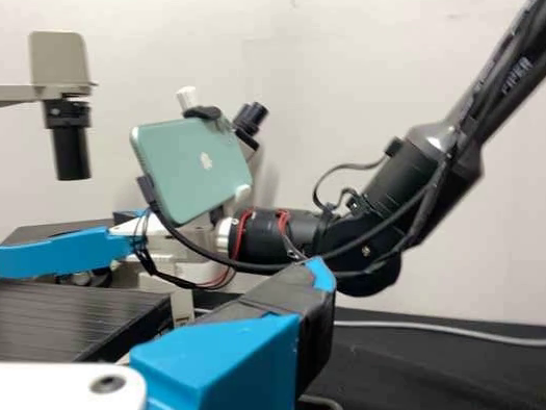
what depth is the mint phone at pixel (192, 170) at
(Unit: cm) About 33.5 cm.
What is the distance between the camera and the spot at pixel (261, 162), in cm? About 80.1 cm.
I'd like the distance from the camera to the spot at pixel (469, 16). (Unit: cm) About 68.9 cm.
